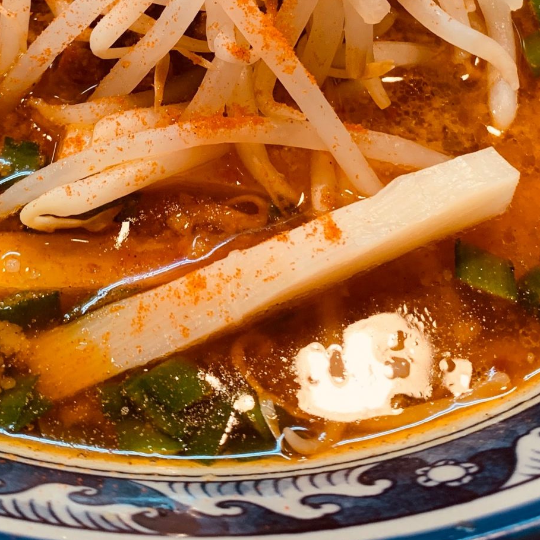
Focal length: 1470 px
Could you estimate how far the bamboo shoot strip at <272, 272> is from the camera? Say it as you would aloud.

Twenty-one centimetres.

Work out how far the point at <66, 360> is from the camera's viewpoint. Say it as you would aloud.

Twenty-one centimetres.

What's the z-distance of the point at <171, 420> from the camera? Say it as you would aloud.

Twenty centimetres.

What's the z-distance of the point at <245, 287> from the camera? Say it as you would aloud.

Twenty-one centimetres.

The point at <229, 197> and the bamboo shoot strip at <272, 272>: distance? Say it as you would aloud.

Two centimetres.

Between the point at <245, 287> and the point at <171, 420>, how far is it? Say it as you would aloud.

Two centimetres.

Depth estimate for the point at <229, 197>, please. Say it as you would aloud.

Twenty-three centimetres.

